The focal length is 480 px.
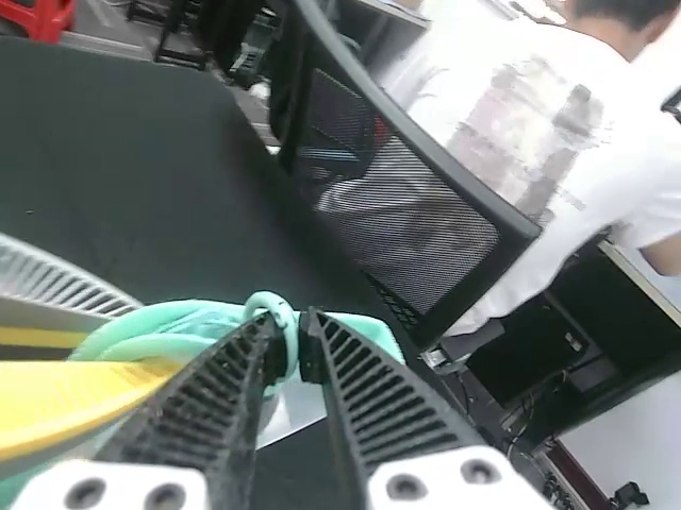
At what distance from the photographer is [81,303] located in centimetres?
16.3

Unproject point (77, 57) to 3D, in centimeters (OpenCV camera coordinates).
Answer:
(-32.7, -24.1, 61.6)

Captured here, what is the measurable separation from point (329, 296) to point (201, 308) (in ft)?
1.207

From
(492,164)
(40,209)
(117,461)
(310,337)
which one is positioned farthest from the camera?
(492,164)

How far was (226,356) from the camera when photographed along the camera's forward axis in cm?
11.0

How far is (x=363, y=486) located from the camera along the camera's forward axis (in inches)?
3.12

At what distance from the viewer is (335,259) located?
1.948 ft

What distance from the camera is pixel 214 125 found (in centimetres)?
66.9

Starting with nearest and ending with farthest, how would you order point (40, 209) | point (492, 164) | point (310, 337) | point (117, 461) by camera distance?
point (117, 461) < point (310, 337) < point (40, 209) < point (492, 164)

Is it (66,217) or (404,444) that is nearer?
(404,444)

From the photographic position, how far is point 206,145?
62.7 cm

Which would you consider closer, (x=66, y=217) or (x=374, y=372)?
(x=374, y=372)

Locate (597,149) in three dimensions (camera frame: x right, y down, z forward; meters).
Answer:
(0.359, -0.134, 0.663)

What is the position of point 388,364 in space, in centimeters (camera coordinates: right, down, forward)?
(1.2, 2.6, 10.8)

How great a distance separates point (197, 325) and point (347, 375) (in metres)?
0.085

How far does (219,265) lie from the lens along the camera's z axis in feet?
1.611

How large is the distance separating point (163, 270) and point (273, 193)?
0.709ft

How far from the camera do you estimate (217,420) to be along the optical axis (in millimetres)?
92

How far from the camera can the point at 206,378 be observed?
0.329 feet

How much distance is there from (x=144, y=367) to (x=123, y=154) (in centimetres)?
43.4

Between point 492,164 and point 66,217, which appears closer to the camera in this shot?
point 66,217

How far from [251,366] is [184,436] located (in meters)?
0.023

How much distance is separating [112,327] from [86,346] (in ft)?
0.034
